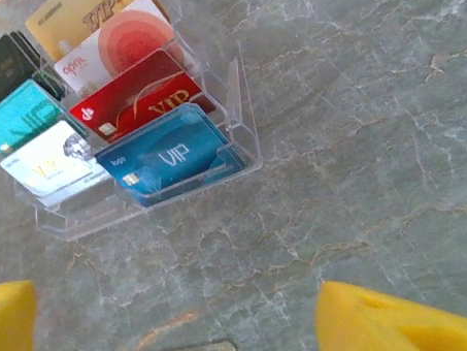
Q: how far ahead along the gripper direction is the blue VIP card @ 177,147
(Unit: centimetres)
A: 15.5
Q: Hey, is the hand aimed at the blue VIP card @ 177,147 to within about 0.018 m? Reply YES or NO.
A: NO
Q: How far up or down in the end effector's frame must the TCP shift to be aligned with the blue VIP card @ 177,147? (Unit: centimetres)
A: down by 3.5
